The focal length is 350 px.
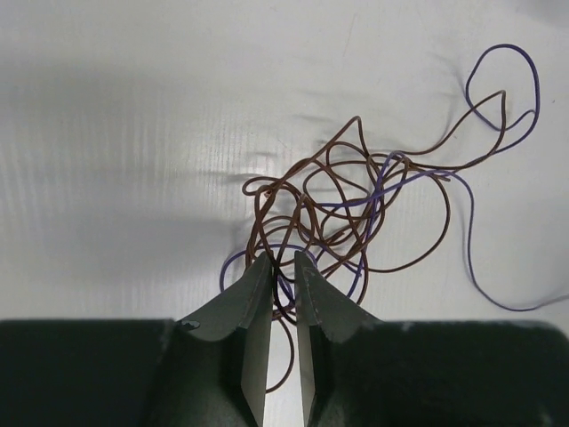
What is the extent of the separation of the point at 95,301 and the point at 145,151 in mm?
79

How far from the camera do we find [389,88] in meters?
0.207

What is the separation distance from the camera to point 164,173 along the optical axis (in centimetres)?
17.4

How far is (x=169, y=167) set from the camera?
0.174 metres

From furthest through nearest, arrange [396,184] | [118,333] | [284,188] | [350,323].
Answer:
[396,184] → [284,188] → [350,323] → [118,333]

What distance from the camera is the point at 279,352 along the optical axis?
0.213 meters

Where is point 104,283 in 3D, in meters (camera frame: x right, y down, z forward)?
(-0.085, 0.030, 0.174)

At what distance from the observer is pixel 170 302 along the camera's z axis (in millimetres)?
186

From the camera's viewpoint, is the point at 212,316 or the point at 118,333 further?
the point at 212,316

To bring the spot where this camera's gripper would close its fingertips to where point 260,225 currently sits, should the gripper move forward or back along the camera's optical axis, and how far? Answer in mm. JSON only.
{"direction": "forward", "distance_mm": 38}

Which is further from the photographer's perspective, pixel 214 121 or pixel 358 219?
pixel 358 219

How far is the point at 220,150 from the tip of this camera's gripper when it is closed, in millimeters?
69

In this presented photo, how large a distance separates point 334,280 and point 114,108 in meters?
0.155

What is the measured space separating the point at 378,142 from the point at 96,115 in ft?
0.509

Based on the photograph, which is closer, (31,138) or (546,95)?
(31,138)

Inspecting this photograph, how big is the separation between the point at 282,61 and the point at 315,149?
51mm

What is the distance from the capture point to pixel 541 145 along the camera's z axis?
0.256 m

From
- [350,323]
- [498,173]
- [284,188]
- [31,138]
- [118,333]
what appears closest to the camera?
[118,333]

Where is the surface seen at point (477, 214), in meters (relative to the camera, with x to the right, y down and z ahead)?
(0.150, -0.007, 0.247)

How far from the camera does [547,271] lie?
28.2 cm

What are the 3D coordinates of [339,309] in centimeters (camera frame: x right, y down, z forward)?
(1.6, 2.0, 8.3)

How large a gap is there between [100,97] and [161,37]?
0.133 feet

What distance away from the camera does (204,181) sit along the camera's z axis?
0.181 meters

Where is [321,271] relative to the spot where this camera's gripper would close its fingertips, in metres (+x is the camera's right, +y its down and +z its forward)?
(0.031, 0.012, 0.062)

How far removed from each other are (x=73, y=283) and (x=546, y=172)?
335 mm

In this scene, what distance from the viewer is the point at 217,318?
0.078 meters

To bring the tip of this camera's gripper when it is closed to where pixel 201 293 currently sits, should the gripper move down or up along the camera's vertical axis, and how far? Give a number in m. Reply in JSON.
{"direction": "down", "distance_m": 0.021}
